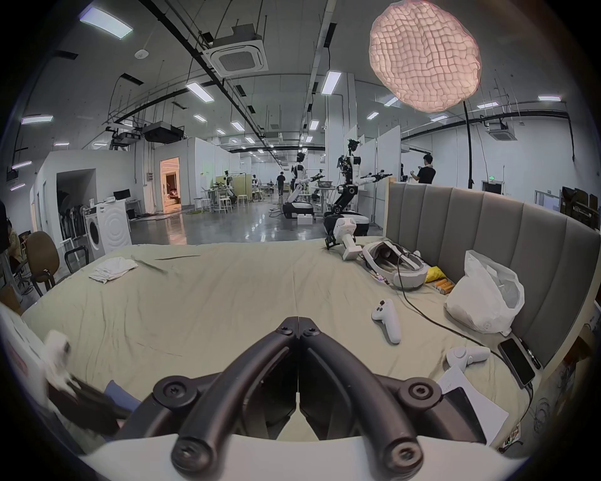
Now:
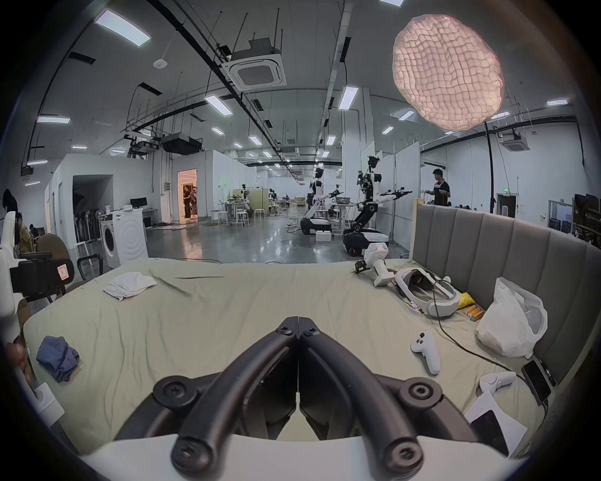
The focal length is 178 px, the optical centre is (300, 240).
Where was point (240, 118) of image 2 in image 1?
[222, 105]
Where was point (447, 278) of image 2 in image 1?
[417, 252]
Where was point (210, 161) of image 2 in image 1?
[193, 149]
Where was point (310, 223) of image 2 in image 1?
[292, 207]
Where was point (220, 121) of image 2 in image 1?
[202, 108]
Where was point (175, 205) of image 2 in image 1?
[158, 195]
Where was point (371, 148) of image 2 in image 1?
[353, 132]
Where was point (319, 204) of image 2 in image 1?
[301, 187]
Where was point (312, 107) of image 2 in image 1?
[296, 92]
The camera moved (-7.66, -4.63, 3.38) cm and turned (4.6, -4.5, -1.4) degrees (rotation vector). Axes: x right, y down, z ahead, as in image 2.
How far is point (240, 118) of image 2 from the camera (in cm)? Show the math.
Match in image 1: (222, 105)
Lens distortion: too large to triangulate
Depth ≈ 556.5 cm
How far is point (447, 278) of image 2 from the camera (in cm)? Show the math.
Match in image 1: (417, 252)
Lens distortion: too large to triangulate
Depth ≈ 58.1 cm
